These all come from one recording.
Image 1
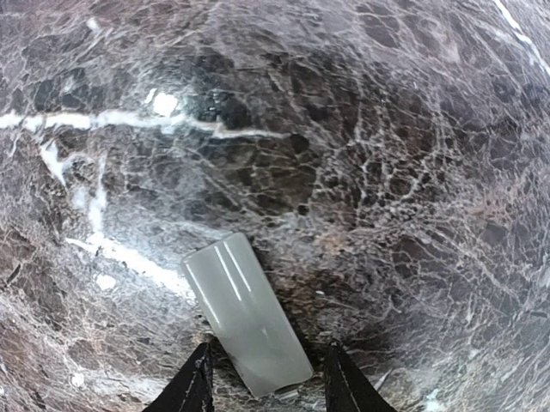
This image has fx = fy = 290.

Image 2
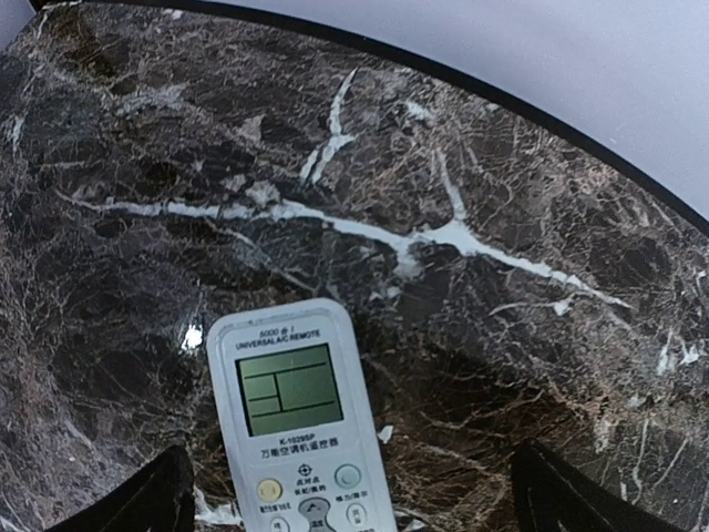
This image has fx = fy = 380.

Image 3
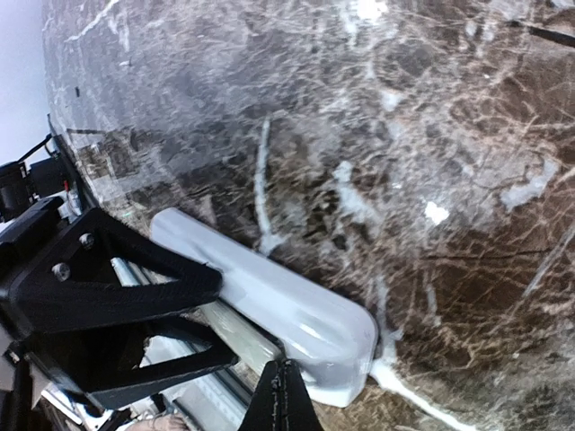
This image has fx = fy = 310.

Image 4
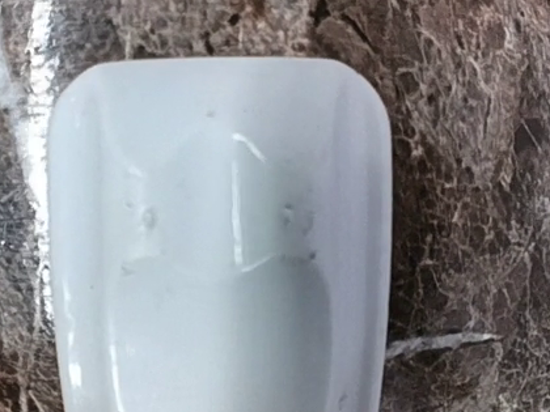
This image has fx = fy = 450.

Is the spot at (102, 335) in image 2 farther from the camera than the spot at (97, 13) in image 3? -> No
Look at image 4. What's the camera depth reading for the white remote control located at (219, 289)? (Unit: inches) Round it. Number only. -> 2
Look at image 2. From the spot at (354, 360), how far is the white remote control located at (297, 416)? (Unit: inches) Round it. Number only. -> 1
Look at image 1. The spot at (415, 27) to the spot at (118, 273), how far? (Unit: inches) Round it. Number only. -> 6
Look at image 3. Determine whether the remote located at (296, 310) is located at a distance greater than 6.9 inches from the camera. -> No
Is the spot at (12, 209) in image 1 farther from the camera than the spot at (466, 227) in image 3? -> Yes
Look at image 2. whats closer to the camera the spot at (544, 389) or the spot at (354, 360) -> spot at (354, 360)
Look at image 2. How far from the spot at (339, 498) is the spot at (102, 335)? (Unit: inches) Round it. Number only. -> 4
